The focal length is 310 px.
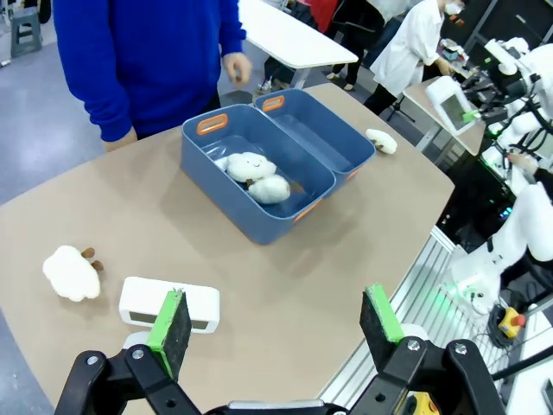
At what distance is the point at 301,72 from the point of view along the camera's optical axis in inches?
56.10

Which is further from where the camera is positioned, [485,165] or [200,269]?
[485,165]

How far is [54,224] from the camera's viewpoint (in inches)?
17.41

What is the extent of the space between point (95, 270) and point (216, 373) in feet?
0.796

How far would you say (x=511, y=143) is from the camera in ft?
4.981

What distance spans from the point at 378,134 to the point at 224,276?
2.163ft

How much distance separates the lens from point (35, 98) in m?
1.733

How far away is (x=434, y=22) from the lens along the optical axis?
1.439m

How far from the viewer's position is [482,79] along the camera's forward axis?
538 mm

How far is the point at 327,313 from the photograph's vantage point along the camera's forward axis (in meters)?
0.525

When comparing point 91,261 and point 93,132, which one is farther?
point 93,132

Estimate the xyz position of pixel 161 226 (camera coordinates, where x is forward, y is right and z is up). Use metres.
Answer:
(0.520, -0.199, -0.024)

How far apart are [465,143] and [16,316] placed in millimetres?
2085

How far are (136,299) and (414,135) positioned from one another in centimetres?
337.0

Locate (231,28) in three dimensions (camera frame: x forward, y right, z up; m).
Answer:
(0.756, -0.124, 0.507)

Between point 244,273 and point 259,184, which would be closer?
point 244,273

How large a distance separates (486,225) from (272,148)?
2.626 m

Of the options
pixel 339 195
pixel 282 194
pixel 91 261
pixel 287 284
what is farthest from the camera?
pixel 339 195

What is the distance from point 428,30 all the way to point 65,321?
2045 mm

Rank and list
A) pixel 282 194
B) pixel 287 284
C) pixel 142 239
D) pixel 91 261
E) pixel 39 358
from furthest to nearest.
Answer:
pixel 282 194
pixel 287 284
pixel 142 239
pixel 91 261
pixel 39 358

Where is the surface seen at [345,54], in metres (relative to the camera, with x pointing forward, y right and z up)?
(1.451, 0.356, 0.810)

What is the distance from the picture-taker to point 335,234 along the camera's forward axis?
0.644 meters

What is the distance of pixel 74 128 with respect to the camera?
1697 millimetres
